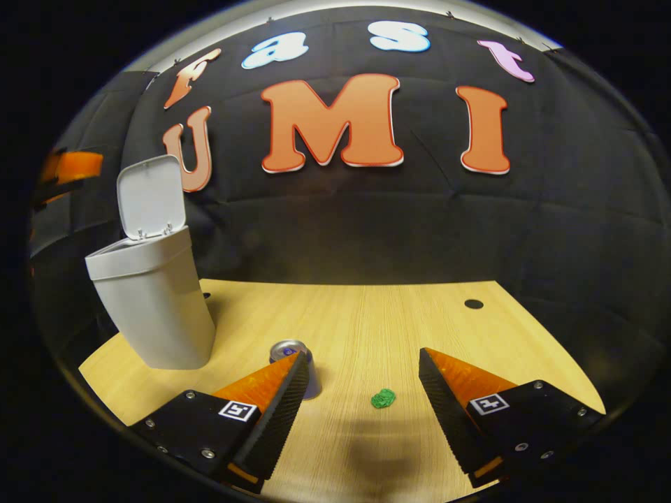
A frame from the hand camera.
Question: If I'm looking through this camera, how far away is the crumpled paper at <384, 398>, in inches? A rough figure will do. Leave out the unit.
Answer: 9

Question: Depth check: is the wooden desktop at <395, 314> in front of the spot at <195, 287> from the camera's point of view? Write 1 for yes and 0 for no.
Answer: 0

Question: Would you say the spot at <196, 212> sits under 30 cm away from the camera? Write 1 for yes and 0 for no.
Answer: 0

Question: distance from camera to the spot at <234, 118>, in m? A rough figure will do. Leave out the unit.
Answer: 0.47

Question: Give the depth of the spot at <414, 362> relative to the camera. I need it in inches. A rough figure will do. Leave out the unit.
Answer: 12

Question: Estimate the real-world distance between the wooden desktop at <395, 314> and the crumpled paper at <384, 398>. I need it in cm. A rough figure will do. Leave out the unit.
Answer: 24

